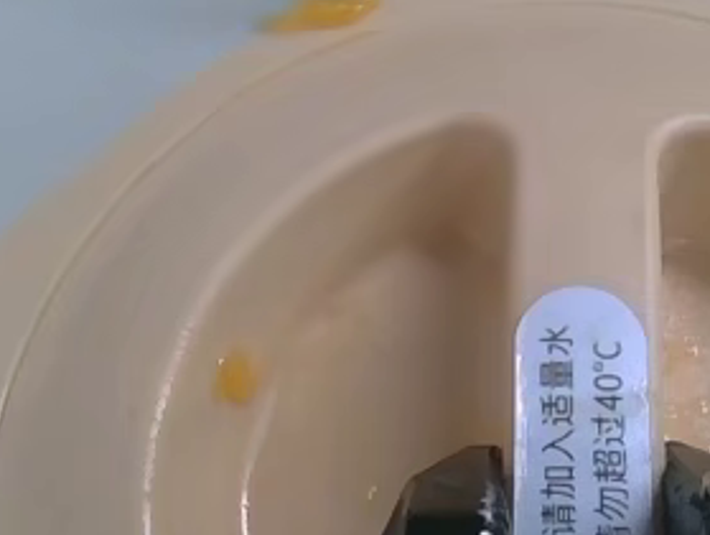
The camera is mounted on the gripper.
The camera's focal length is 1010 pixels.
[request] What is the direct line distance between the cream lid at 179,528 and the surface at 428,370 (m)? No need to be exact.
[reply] 0.03
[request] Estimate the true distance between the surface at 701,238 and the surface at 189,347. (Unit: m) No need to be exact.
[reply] 0.06
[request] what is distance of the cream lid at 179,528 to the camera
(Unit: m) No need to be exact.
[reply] 0.10
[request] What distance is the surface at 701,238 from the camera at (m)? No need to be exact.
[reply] 0.12
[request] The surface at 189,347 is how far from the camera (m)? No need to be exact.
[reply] 0.11
